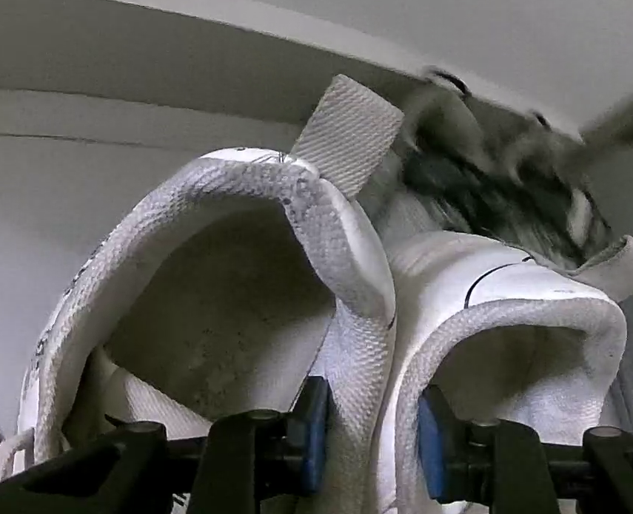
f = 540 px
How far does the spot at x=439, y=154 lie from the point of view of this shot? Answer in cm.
29.7 centimetres
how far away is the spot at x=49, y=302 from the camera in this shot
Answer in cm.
25.6 centimetres
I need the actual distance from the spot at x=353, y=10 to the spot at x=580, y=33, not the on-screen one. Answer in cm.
18.6 centimetres
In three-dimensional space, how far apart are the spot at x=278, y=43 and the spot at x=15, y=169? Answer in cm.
16.6 centimetres
